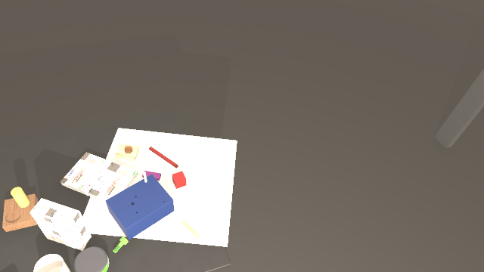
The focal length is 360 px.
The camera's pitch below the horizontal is 48 degrees.
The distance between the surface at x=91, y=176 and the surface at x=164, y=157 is 24 cm.
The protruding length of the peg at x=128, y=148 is 1 cm.
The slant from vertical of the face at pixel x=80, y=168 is 90 degrees.
